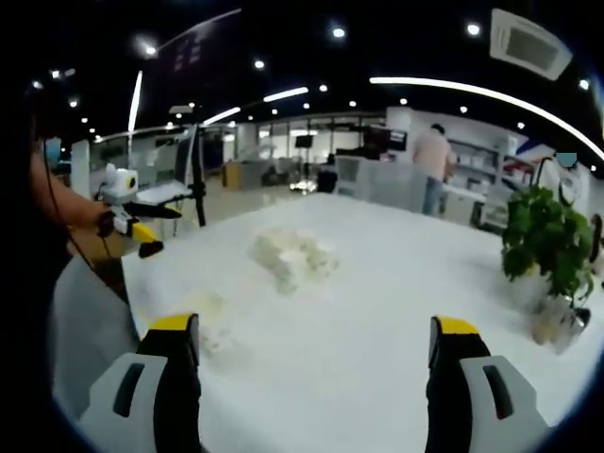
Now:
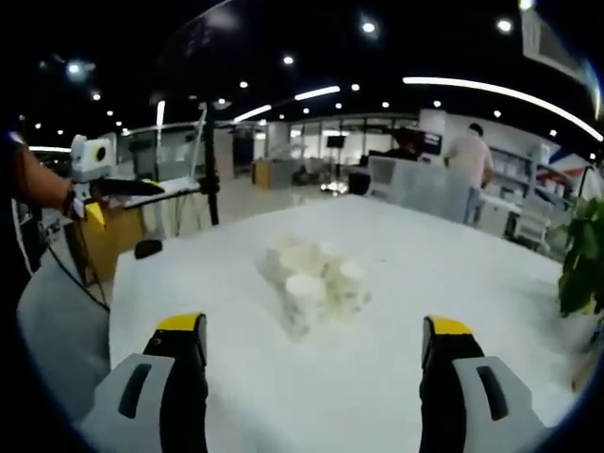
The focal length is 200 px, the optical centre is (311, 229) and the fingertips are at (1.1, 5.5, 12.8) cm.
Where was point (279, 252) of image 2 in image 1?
[265, 247]
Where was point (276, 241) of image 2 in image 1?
[262, 237]
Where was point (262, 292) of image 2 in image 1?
[253, 281]
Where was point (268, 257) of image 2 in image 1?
[256, 251]
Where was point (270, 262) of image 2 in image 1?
[258, 256]
